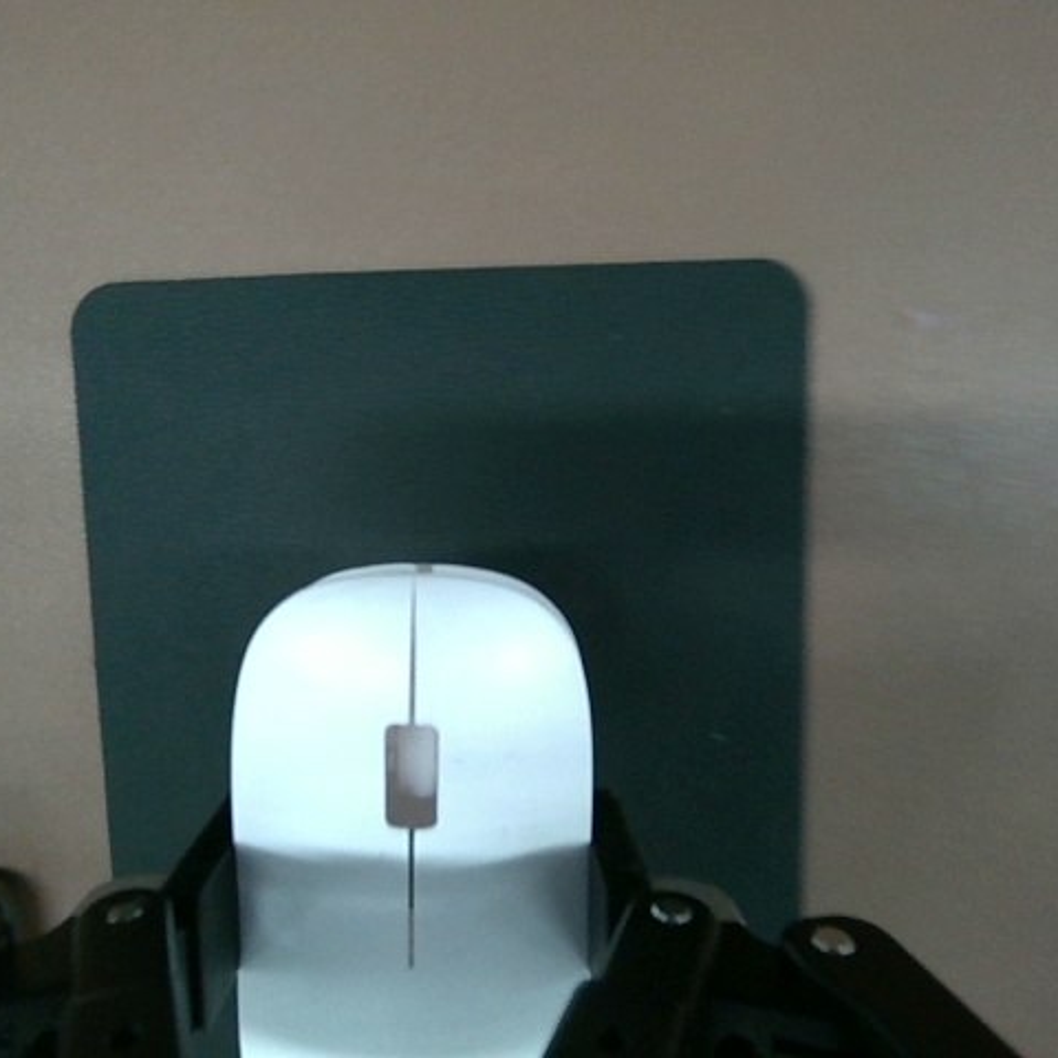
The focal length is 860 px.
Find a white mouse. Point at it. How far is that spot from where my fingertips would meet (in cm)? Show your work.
Where the fingertips would meet: at (420, 861), depth: about 16.4 cm
White mouse: at (415, 772), depth: about 12.9 cm
Forward = object depth - fingertip depth = 12.9 - 16.4 = -3.5 cm
Right of the fingertips: about 0.1 cm
Down from the fingertips: about -2.7 cm
Straight-line distance = sqrt(forward^2 + right^2 + down^2) = sqrt((-3.5)^2 + 0.1^2 + (-2.7)^2) = 4.4 cm
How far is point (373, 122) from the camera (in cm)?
18.6
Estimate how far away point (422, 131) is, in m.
0.186
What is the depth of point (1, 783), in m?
0.202
